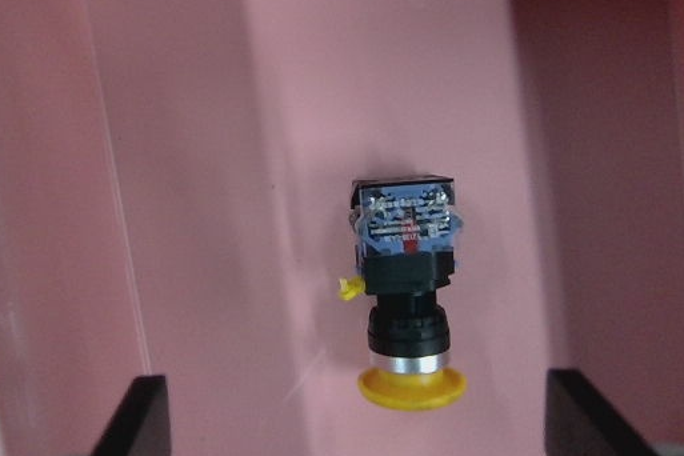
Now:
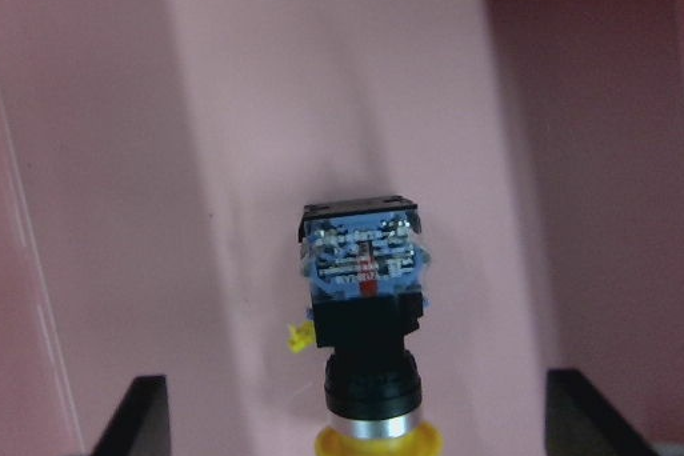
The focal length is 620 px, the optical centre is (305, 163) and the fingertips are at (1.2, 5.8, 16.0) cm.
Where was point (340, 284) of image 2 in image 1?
[387, 242]
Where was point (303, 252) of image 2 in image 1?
[356, 216]
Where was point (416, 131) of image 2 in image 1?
[450, 119]
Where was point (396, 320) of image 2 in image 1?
[432, 275]
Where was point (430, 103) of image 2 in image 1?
[462, 96]
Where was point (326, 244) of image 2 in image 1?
[376, 209]
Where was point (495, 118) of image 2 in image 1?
[516, 110]
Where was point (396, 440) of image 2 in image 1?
[428, 376]
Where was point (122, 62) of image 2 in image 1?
[204, 55]
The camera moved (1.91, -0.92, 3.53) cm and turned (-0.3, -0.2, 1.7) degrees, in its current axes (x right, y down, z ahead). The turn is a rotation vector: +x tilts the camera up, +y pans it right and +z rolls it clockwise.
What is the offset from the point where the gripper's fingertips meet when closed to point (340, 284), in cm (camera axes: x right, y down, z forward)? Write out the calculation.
Match in image 1: (387, 242)
Lens distortion: small
Corrected for the turn = (387, 242) rotated by (0.3, 0.2, -1.7) degrees = (391, 236)
Disparity in x = 391 - 340 = 51 px
Pixels from centre = 391 - 305 = 86 px
Depth = (focal length * move right - pixels from centre * move ahead) / disparity = (620 * 1.91 - 86 * 3.53) / 51 = (1184.2 - 303.58) / 51 = 880.62 / 51 = 17.3 cm
Right of the camera = (x - centre x) * depth / focal length = (340 - 305) * 17.3 / 620 = 1.0 cm
Down from the camera = (y - centre y) * depth / focal length = (284 - 163) * 17.3 / 620 = 3.4 cm
From the fingertips = (right, down, depth) - fingertips = (1.0, 3.4, 17.3) - (1.2, 5.8, 16.0) = (-0.2, -2.4, 1.3) cm
Between the fingers? no
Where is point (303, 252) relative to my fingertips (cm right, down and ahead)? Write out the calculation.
Match in image 1: (356, 216)
Lens distortion: small
Corrected for the turn = (356, 216) rotated by (0.3, 0.2, -1.7) degrees = (360, 211)
Disparity in x = 360 - 303 = 57 px
Pixels from centre = 360 - 305 = 55 px
Depth = (focal length * move right - pixels from centre * move ahead) / disparity = (620 * 1.91 - 55 * 3.53) / 57 = (1184.2 - 194.15) / 57 = 990.05 / 57 = 17.4 cm
Right of the camera = (x - centre x) * depth / focal length = (303 - 305) * 17.4 / 620 = -0.1 cm
Down from the camera = (y - centre y) * depth / focal length = (252 - 163) * 17.4 / 620 = 2.5 cm
From the fingertips = (right, down, depth) - fingertips = (-0.1, 2.5, 17.4) - (1.2, 5.8, 16.0) = (-1.3, -3.3, 1.4) cm
Between the fingers? no
